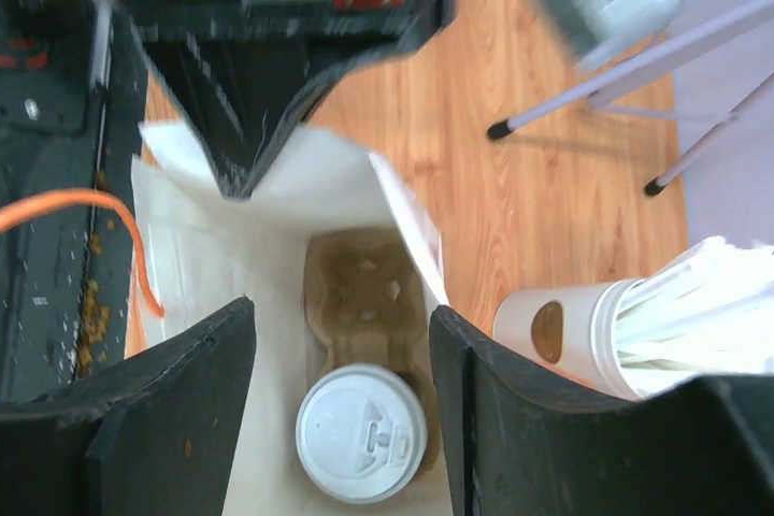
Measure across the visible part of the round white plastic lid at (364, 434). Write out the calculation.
True size ≈ 9.0 cm
Endpoints: (296, 434), (426, 434)
Apparent size = 426 − 296 = 130 px
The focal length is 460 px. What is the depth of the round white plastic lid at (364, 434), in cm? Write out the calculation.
Distance = focal length × true size / apparent size = 460 × 9.0 / 130 = 31.8 cm
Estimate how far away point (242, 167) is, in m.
0.193
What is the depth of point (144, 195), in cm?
20.9
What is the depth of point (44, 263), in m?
0.362
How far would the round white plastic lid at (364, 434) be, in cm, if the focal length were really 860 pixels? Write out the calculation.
Distance = focal length × true size / apparent size = 860 × 9.0 / 130 = 59.5 cm
